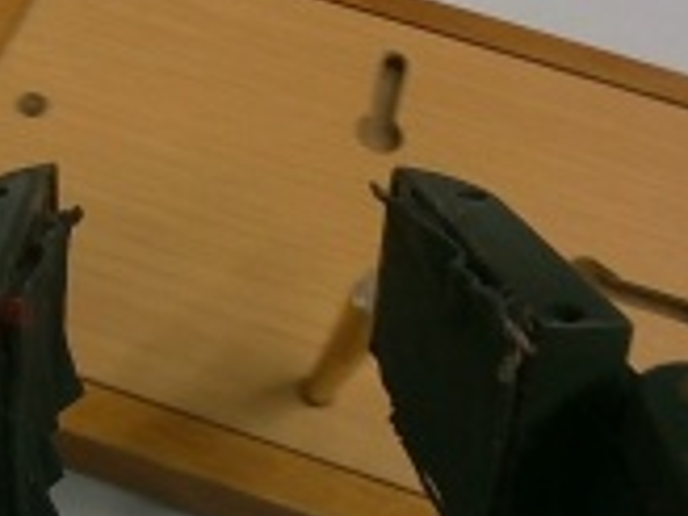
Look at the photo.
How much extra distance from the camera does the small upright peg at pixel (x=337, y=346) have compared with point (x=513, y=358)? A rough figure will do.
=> 3 inches
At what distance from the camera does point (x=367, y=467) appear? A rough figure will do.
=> 6 inches
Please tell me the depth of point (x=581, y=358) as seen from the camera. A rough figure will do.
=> 3 inches
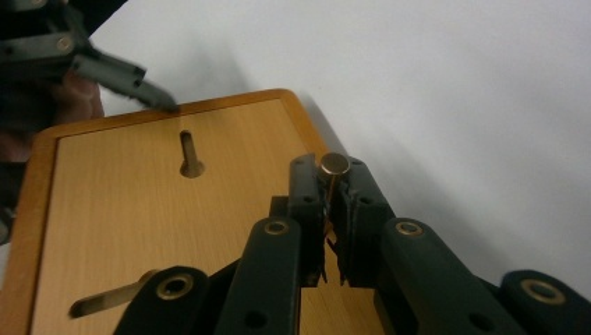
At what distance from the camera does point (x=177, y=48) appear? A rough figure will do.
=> 11 inches
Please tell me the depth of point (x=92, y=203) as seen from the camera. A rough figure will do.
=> 4 inches
